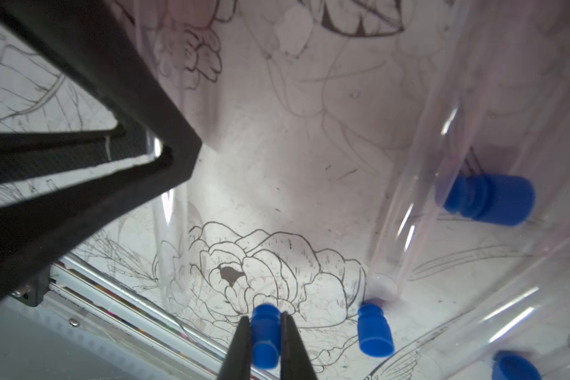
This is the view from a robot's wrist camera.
Q: Please report the distance between the lens and the blue stopper at pixel (264, 338). Round it.
A: Approx. 9 cm.
Q: Please report the distance between the lens and the stoppers at pixel (375, 331). Round it.
A: Approx. 11 cm.
Q: Exceeds 3 cm in width: the stoppers at pixel (375, 331)?
A: No.
